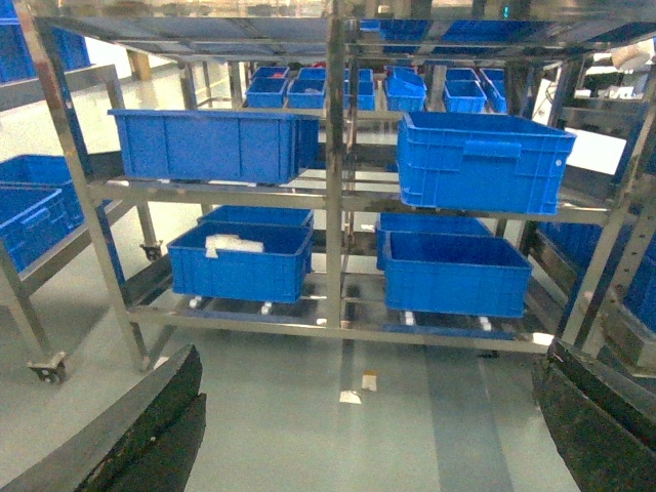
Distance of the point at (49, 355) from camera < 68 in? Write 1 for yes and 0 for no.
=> 1
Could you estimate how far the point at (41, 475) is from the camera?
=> 2.4 in, roughly.
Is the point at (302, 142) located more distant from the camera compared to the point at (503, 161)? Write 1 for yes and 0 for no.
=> 1
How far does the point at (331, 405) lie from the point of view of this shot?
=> Looks like 50.8 in.
